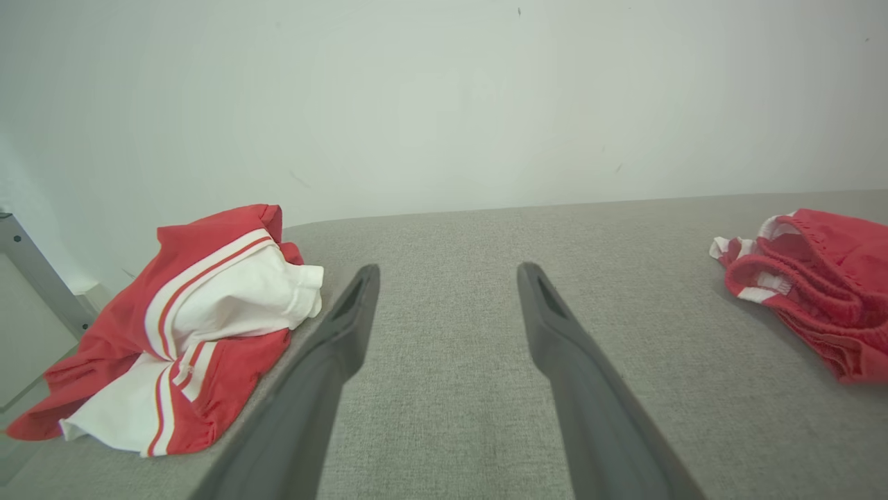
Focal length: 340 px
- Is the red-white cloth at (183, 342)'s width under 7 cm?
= no
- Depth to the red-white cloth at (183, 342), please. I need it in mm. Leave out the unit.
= 240
